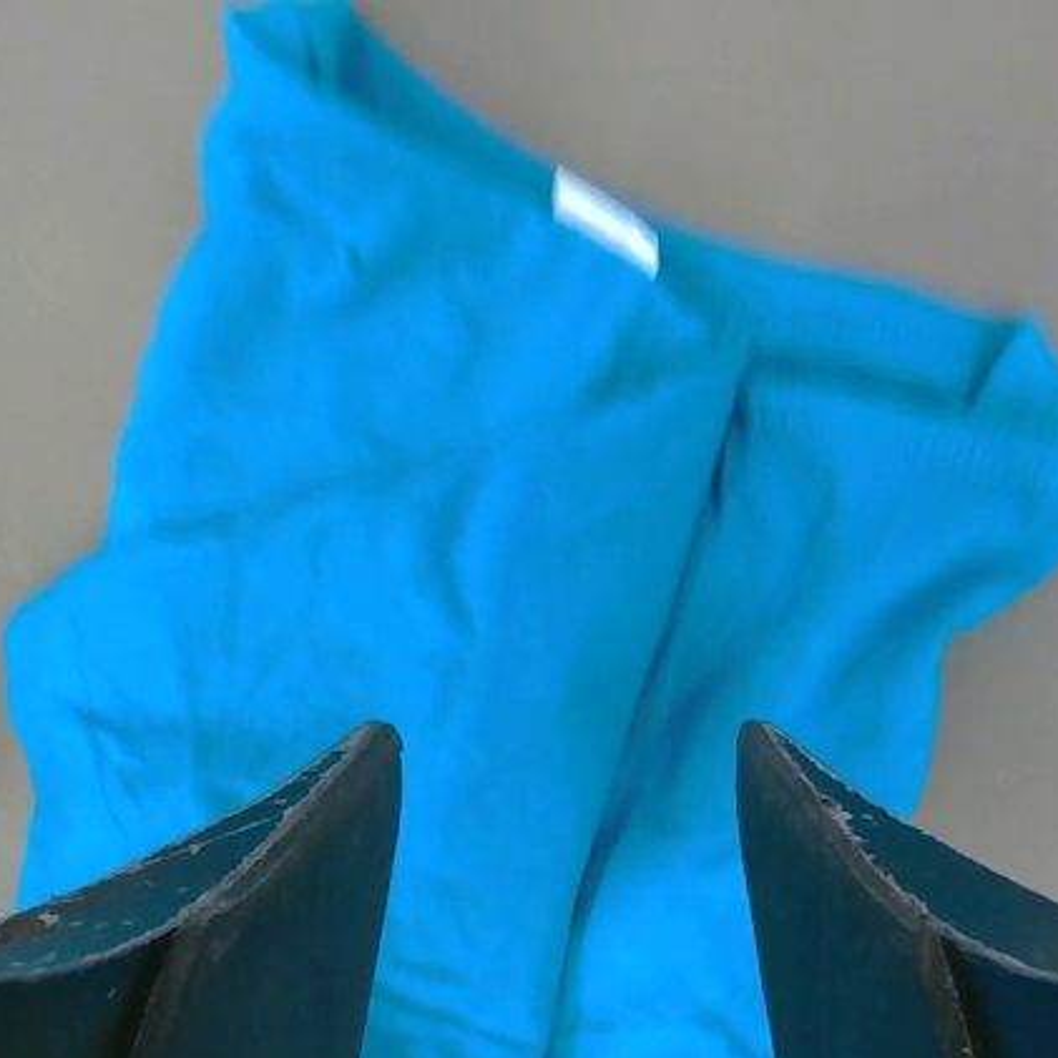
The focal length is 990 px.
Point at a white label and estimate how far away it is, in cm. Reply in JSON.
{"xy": [581, 207], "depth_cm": 18.2}
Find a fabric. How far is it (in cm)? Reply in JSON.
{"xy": [498, 491], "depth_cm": 18.9}
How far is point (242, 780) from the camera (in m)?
0.189
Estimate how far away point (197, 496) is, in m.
0.194
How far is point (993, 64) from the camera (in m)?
0.211
